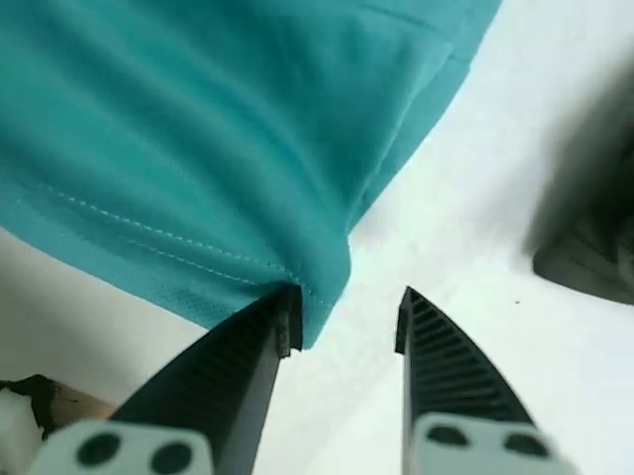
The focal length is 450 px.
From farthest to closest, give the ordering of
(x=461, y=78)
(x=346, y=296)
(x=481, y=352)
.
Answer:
(x=346, y=296) → (x=461, y=78) → (x=481, y=352)

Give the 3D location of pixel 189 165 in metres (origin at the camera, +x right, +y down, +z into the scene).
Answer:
(-0.038, -0.020, 0.126)

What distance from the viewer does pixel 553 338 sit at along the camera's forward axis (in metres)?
0.158

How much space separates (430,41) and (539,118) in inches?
1.54

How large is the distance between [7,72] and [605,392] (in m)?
0.219

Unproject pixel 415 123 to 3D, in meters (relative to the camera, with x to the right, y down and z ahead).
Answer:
(0.025, -0.032, 0.127)

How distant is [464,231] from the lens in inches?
5.55

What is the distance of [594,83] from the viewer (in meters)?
0.125

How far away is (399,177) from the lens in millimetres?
133

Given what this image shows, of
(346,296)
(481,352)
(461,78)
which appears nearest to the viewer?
(481,352)

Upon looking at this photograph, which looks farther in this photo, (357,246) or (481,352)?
(357,246)

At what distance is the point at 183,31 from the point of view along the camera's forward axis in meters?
0.114

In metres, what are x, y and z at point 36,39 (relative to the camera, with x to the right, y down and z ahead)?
(-0.073, -0.050, 0.113)

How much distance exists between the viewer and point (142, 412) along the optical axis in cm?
8.4

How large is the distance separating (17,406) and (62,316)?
0.040m

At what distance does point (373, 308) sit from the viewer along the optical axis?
150mm

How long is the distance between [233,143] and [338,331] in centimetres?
7.2

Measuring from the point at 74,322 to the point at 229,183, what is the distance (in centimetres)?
7.3

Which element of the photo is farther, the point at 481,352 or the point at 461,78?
the point at 461,78

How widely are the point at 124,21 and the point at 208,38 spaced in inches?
0.82

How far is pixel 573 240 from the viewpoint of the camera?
12.5 cm

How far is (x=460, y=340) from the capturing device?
0.341 feet
